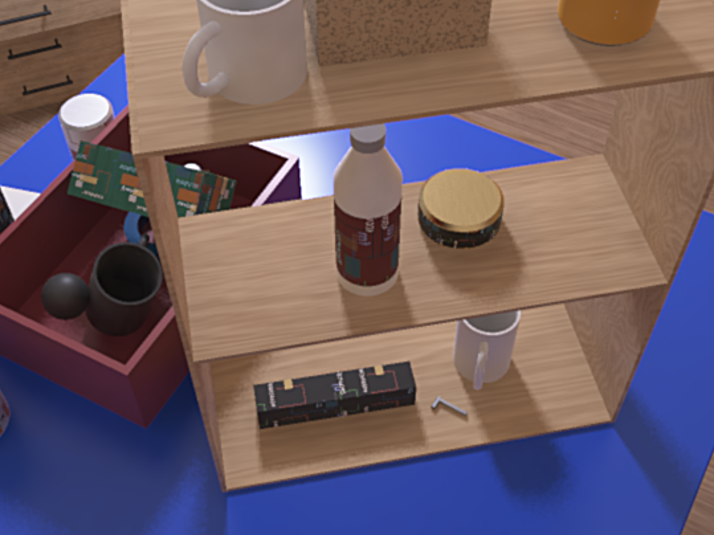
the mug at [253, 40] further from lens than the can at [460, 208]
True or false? false
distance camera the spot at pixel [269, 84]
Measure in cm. 69.2 cm
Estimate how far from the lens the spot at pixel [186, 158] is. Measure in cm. 137.5 cm
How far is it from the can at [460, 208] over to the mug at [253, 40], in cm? 35.3 cm
